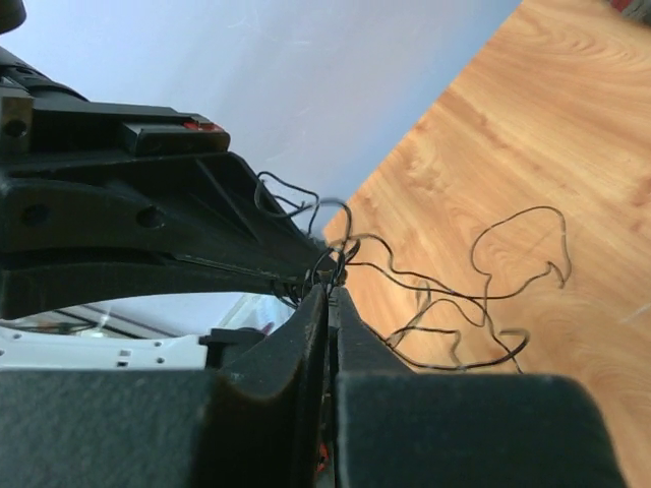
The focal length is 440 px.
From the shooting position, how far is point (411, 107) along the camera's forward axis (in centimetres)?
64.0

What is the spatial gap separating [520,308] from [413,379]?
0.354 meters

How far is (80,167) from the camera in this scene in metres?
0.148

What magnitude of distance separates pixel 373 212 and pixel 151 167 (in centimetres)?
41.0

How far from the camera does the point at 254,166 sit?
0.637 metres

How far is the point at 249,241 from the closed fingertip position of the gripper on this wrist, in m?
0.052

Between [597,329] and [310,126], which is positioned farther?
[310,126]

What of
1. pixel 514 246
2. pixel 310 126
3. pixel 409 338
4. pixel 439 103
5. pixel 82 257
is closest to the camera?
pixel 82 257

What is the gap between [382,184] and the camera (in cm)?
57.3

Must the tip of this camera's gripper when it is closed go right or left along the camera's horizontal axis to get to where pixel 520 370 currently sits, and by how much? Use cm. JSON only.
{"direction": "right", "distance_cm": 14.8}

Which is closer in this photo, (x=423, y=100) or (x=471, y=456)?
(x=471, y=456)

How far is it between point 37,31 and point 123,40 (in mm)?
85

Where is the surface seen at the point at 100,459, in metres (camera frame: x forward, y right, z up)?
(0.031, -0.016, -0.015)

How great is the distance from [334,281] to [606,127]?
1.035 feet

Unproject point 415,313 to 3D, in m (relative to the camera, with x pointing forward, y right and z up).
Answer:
(0.432, 0.090, -0.069)

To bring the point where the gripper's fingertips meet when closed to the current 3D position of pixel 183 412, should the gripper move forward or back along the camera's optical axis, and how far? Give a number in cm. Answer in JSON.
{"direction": "back", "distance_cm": 11.6}

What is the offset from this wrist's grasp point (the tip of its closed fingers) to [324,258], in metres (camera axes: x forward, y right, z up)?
(0.049, -0.002, 0.012)

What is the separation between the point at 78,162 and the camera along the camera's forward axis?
151 mm

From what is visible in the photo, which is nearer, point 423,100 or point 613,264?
point 613,264

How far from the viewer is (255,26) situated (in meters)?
0.537

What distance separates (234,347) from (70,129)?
29.2 centimetres

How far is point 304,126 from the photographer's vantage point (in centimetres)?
62.1

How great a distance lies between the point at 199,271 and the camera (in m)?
0.175

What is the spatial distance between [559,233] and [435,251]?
0.416ft

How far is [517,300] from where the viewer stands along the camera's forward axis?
1.164ft

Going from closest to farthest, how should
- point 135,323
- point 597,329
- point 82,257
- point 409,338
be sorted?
point 82,257
point 597,329
point 409,338
point 135,323

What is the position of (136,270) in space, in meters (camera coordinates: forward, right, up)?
(0.166, -0.070, -0.010)
